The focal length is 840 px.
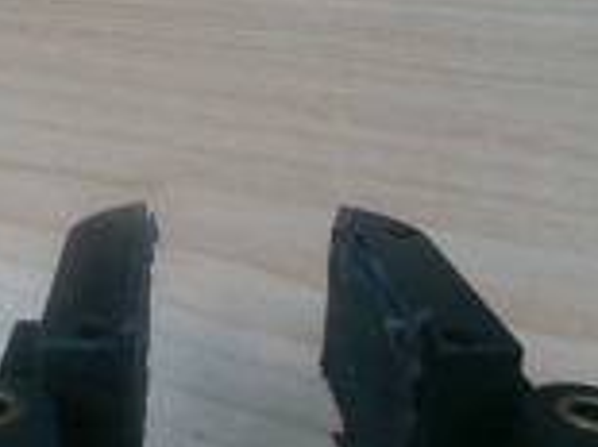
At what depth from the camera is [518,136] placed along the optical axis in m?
0.19

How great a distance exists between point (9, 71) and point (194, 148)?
2.18 inches

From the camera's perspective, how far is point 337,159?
18.2 cm

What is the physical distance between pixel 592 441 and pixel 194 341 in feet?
0.30

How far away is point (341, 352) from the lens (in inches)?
4.15

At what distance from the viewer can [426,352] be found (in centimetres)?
7.8

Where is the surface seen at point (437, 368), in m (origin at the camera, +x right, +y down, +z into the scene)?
(0.012, 0.013, 0.076)

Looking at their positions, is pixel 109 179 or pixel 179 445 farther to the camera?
pixel 109 179

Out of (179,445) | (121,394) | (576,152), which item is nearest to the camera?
(121,394)

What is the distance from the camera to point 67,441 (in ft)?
0.25

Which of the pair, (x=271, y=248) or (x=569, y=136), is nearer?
(x=271, y=248)

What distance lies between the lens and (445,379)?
0.08 m

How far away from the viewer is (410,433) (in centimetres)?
7.9

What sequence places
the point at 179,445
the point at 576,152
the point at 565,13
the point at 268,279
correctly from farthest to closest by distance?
1. the point at 565,13
2. the point at 576,152
3. the point at 268,279
4. the point at 179,445

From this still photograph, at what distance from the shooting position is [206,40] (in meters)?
0.21

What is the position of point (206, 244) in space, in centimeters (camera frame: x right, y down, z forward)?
(-1.9, 0.4, 16.7)

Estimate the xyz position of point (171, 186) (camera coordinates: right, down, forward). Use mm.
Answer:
(-27, -8, 176)

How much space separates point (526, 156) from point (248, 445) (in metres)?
0.09

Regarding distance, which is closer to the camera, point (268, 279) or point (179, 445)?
point (179, 445)

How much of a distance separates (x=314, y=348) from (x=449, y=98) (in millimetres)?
73

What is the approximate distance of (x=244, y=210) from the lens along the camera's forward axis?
172mm

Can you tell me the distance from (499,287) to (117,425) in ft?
0.33

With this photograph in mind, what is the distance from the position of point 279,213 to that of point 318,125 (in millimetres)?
27
